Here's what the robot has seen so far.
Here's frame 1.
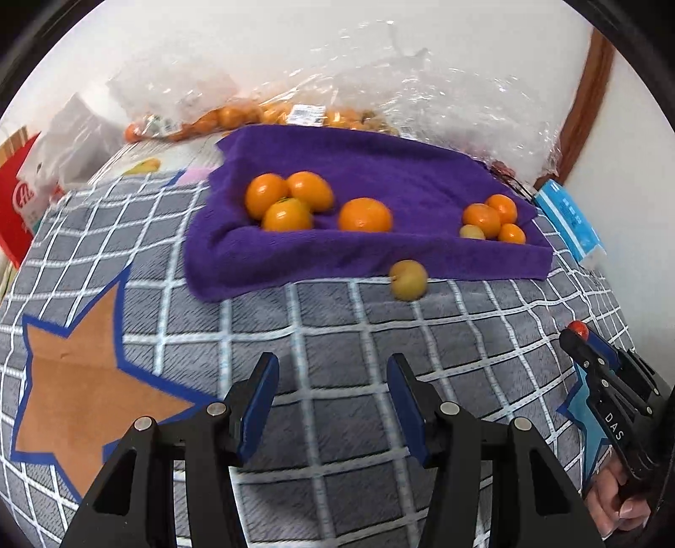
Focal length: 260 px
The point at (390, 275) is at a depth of 6.7in.
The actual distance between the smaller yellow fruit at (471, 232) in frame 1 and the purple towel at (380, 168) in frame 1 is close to 5.5in.
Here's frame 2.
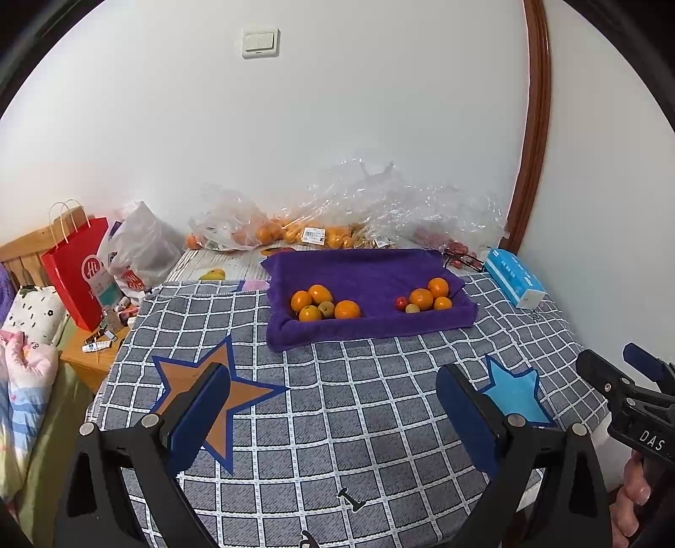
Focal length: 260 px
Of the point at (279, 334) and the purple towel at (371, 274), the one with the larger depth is the purple towel at (371, 274).
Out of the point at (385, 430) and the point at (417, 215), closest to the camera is the point at (385, 430).
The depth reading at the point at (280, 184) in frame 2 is 23.9in.
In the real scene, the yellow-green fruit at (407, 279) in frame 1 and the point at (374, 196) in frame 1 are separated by 4.7in, point to point.
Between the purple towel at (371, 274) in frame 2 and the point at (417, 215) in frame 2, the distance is 7.1in.
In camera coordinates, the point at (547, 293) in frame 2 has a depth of 22.7in.
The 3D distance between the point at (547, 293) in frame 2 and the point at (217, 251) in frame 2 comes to 36.0in.
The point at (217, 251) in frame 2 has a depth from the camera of 22.3in.
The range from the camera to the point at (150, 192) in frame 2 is 22.0in.
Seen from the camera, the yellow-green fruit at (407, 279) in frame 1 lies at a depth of 6.4in.
